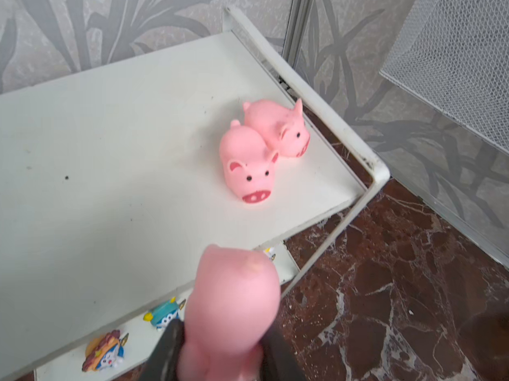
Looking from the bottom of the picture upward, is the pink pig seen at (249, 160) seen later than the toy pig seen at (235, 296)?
yes
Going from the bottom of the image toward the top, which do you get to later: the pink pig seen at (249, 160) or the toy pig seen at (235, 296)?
the pink pig
